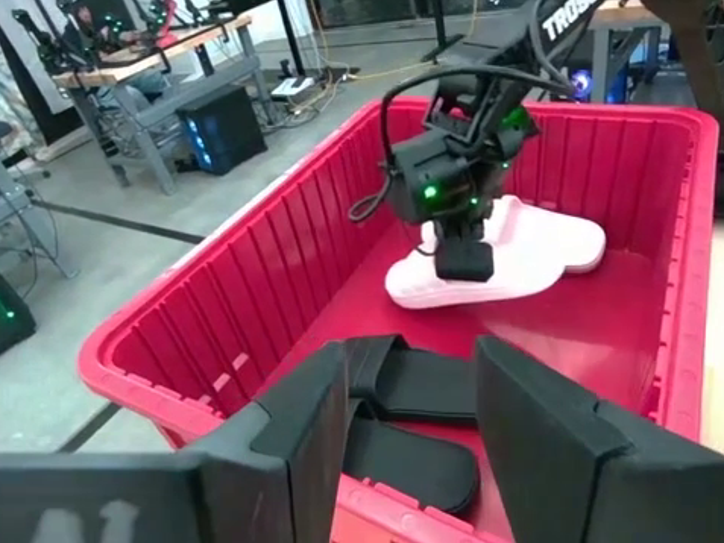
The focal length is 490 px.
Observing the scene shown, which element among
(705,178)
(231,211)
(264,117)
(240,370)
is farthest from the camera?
(264,117)

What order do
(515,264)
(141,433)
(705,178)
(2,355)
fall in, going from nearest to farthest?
(705,178) → (515,264) → (141,433) → (2,355)

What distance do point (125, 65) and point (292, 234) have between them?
3157mm

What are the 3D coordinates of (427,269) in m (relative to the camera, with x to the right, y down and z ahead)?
(0.085, -0.003, 0.642)

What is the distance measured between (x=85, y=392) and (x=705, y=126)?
7.980 feet

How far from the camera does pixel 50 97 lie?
5.08m

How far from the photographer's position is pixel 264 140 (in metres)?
4.08

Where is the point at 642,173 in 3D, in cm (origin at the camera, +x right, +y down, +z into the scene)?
(35.1, -12.2, 60.6)

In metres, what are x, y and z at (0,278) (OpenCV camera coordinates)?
(-1.918, 0.037, 2.610)

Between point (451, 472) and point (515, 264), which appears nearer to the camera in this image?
point (451, 472)

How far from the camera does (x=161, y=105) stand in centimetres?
351.2

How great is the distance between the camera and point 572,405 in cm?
7.1

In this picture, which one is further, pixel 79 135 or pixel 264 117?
pixel 79 135

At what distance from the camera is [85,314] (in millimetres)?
2726

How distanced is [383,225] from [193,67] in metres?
3.88

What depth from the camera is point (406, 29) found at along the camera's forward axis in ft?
19.02

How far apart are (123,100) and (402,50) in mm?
3092

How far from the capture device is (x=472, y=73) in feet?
1.37

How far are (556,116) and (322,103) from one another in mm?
4312

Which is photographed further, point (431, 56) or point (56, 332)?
point (431, 56)

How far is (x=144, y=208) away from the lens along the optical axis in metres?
3.71

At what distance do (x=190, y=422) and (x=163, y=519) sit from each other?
1.083 ft

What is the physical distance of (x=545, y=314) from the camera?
619mm
